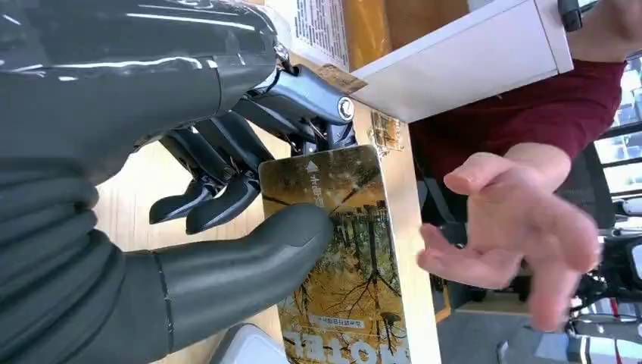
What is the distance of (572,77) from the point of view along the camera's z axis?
495 mm
